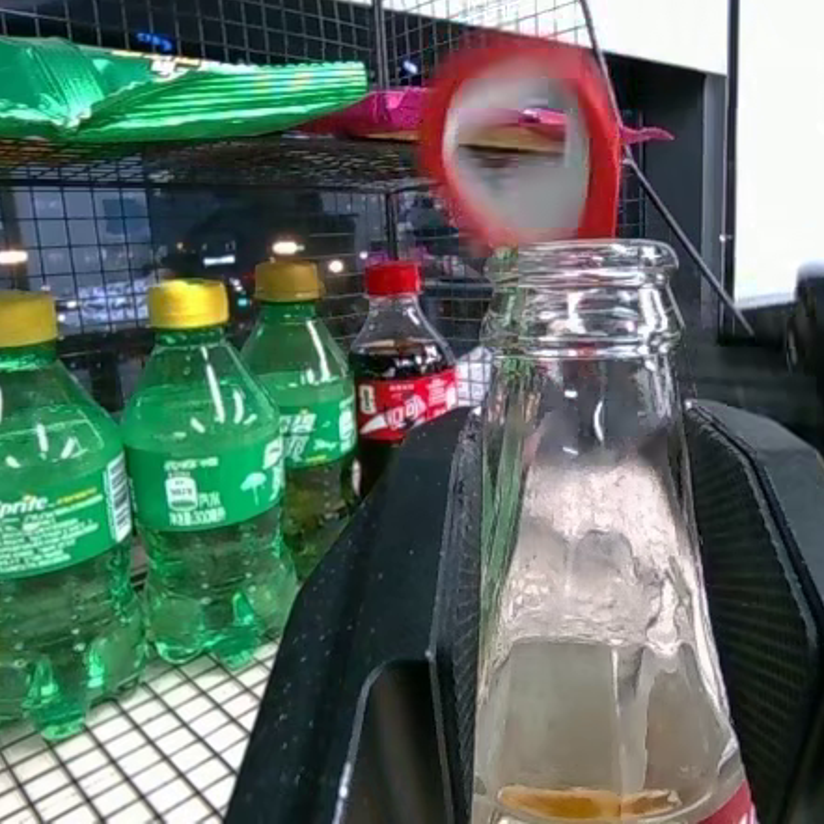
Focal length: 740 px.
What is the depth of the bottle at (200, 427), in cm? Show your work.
True size ≈ 16.8 cm
Opposite edges: (180, 281), (234, 667)
Size in the image = √((234 − 180)² + (667 − 281)²) = 390 px
Depth = focal length × true size ÷ size in the image = 740 × 16.8 ÷ 390 = 31.9 cm
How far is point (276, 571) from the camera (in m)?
0.329
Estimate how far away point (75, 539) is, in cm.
26.5
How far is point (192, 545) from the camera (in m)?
0.303
